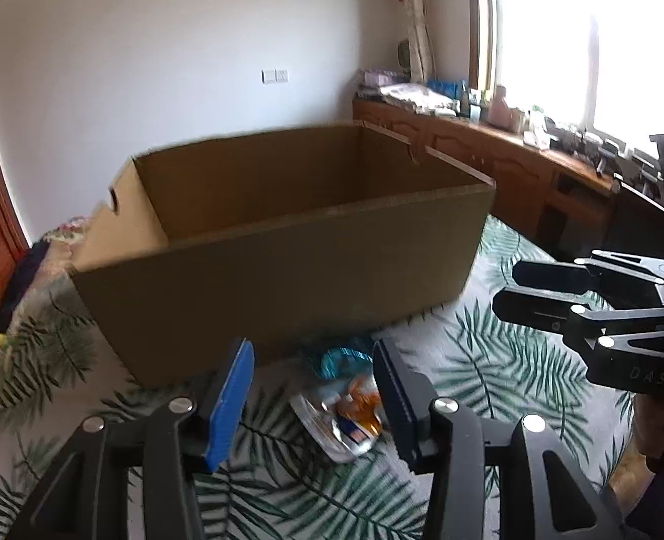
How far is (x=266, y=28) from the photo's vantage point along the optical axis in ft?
4.824

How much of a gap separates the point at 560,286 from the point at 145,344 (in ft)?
0.874

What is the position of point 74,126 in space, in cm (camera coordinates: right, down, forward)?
(-152.3, -85.9, 120.9)

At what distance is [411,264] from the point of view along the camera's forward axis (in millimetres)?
225

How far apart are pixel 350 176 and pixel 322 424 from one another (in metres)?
0.332

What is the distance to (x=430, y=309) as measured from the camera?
0.282 meters

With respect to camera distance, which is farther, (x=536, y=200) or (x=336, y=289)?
(x=536, y=200)

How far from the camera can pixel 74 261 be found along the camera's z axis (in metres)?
0.127

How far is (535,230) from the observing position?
1145mm

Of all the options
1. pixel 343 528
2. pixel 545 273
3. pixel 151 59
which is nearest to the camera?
pixel 343 528

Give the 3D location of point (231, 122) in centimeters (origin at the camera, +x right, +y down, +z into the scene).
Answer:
(-63.4, -94.8, 175.4)

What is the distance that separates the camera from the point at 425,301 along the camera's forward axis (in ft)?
0.879

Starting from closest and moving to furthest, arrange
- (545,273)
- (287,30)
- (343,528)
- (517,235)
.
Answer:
(343,528), (545,273), (517,235), (287,30)

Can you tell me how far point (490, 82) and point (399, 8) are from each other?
981mm

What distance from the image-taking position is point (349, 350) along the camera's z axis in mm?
221

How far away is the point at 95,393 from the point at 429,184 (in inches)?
14.45

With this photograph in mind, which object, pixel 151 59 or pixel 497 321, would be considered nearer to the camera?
pixel 497 321

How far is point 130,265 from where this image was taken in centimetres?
13.3

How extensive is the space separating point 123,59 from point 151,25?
256 millimetres

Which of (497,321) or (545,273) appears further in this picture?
(497,321)

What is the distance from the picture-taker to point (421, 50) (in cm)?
157.6

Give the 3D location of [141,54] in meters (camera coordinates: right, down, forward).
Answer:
(-1.080, -1.255, 1.199)

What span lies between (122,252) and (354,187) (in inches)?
12.55
